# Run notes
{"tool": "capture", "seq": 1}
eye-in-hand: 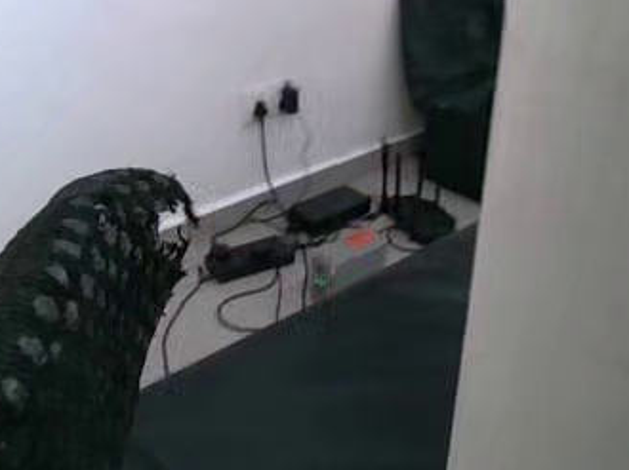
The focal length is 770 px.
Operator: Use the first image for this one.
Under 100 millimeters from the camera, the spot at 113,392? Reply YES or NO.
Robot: YES
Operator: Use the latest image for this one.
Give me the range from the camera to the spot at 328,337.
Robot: 384 millimeters
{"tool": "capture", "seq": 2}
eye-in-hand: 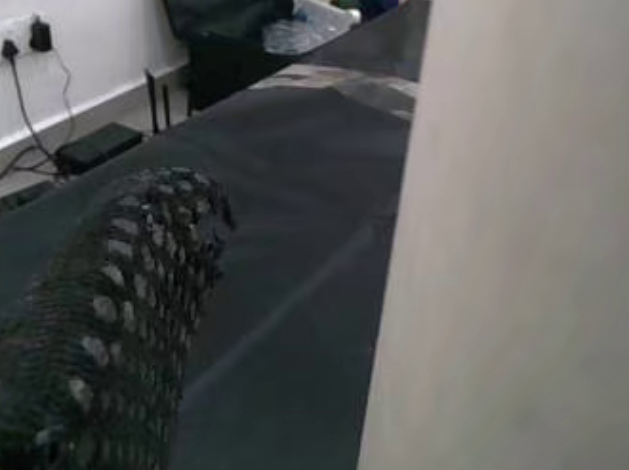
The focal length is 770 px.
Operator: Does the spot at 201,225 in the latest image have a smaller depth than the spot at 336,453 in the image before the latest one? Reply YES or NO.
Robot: YES
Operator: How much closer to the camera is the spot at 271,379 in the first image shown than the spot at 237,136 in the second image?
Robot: 109 millimeters
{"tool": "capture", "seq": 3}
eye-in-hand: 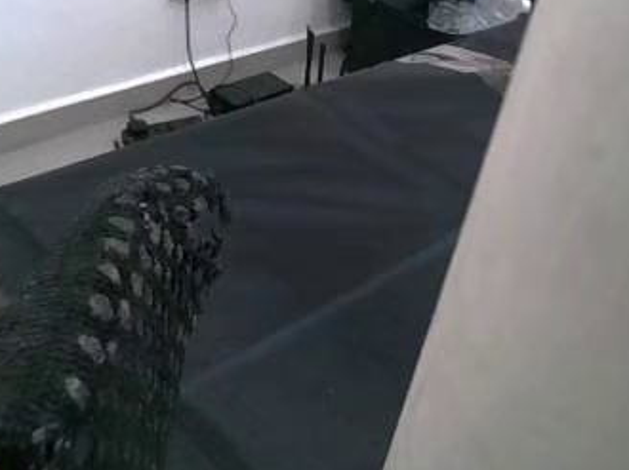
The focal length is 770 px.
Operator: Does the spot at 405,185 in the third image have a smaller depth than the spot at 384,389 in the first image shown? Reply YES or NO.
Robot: NO
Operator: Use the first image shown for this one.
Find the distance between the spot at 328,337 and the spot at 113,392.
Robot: 308 millimeters
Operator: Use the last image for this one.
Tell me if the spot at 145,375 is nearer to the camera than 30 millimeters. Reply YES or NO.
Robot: NO
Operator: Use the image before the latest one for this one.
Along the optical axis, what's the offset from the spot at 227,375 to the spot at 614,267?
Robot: -241 millimeters
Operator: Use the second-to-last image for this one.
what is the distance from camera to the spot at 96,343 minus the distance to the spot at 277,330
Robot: -260 millimeters
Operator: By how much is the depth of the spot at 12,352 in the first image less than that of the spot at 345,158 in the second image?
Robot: 381 millimeters
